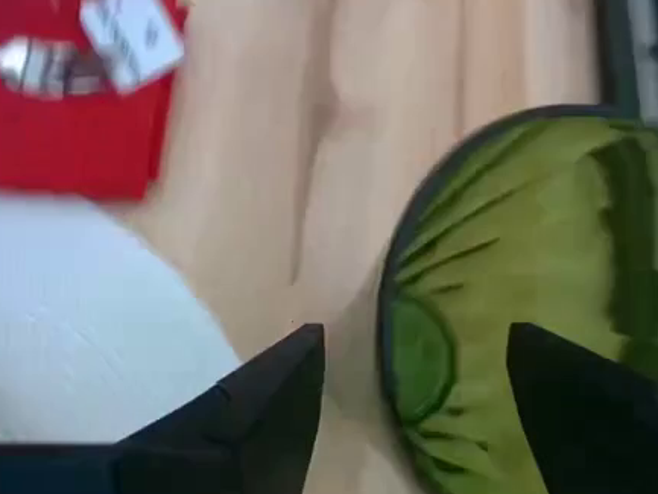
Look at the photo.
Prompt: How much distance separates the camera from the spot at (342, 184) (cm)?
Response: Depth: 26.0 centimetres.

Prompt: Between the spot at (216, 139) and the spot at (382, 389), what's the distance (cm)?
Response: Somewhere around 14.9 centimetres.

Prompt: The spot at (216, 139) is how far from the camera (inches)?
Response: It's roughly 10.0 inches from the lens.

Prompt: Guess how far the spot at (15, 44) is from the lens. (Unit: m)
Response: Maybe 0.241 metres.

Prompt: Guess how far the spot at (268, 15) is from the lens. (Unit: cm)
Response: Roughly 28.5 centimetres.

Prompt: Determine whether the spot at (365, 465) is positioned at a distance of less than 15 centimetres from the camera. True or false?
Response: False

